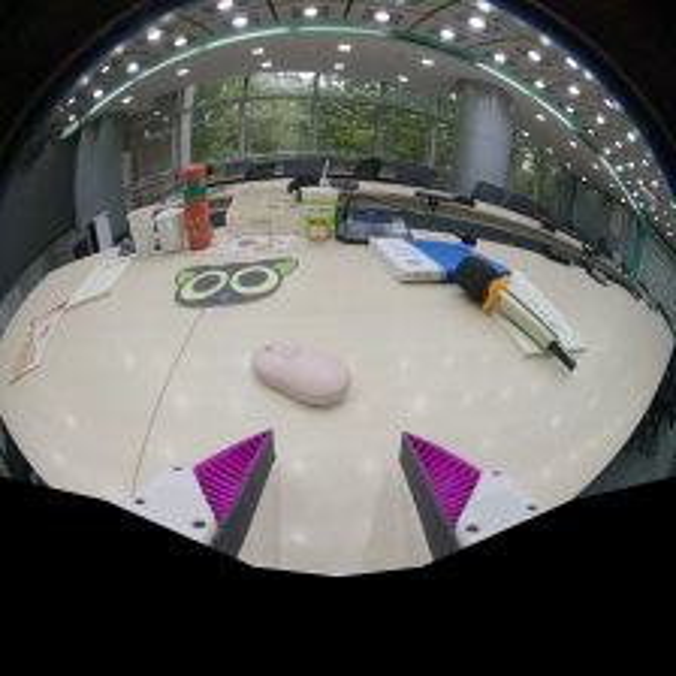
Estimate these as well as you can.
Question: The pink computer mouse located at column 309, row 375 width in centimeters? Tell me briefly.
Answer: It measures about 5.1 cm.

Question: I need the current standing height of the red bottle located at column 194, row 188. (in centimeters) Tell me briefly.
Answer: It stands 20.9 cm high.

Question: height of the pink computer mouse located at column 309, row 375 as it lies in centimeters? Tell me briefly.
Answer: It stands 3.0 cm high.

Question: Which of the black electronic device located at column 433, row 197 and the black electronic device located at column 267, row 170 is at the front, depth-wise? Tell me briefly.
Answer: Looks like the black electronic device located at column 433, row 197.

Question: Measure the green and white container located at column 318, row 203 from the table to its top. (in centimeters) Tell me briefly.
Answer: It's 13.1 cm tall.

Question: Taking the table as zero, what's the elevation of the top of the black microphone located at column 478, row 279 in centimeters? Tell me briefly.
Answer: It reaches 6.8 cm.

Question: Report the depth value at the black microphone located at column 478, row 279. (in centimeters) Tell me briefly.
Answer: The depth is 38.6 cm.

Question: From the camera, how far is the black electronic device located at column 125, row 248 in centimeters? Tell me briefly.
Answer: Somewhere near 57.8 cm.

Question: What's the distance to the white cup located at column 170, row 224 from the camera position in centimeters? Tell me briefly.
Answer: It's roughly 51.2 cm from the lens.

